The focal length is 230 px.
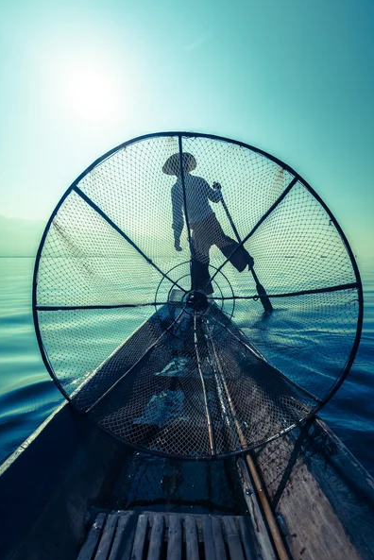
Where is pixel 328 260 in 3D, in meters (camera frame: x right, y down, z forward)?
(1.63, -0.23, 2.72)

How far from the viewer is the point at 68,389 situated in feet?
15.9

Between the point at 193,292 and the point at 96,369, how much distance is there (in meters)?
1.78

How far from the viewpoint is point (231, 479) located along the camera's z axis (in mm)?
2431

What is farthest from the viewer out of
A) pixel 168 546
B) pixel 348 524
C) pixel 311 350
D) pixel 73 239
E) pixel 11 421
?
pixel 311 350

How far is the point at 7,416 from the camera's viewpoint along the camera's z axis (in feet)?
13.6

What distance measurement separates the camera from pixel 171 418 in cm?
295

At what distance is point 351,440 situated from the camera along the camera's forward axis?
3476 mm

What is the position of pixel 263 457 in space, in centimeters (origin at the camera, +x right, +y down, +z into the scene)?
(72, 168, 223)

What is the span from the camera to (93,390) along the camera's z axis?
2.75 metres

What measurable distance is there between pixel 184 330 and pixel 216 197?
2951mm

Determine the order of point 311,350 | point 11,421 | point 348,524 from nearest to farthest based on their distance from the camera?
point 348,524 < point 11,421 < point 311,350

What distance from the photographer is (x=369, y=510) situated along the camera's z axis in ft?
4.59

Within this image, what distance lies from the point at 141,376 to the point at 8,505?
215cm

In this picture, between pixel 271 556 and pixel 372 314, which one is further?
pixel 372 314

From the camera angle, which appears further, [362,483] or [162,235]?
[162,235]

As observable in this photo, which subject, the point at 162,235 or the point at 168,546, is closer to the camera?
the point at 168,546

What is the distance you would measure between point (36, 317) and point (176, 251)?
7.52 feet

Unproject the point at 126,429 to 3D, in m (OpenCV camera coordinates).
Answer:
(-0.67, 1.63, 2.56)

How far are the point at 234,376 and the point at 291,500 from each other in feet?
6.32

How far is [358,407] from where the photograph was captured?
4182 millimetres

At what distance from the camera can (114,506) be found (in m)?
2.13

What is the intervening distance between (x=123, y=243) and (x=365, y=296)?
14789 mm
